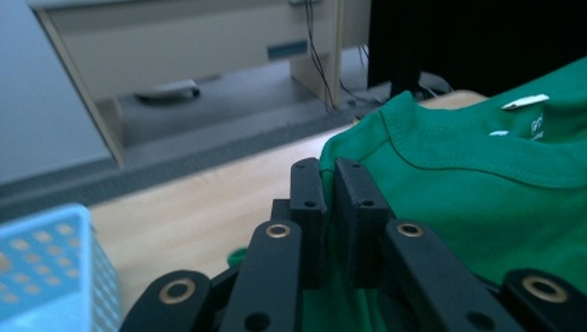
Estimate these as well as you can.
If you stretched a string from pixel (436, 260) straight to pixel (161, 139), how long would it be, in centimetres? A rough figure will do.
Approximately 158 cm.
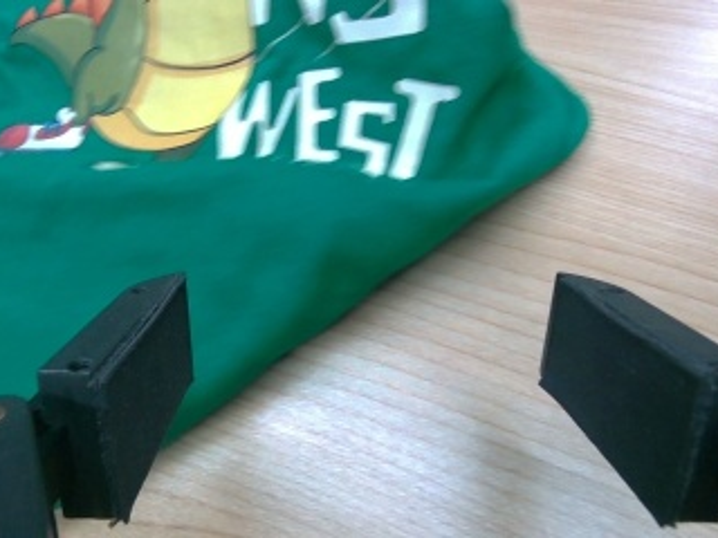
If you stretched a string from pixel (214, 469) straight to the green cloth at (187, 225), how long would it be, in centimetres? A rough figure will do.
Approximately 7 cm.
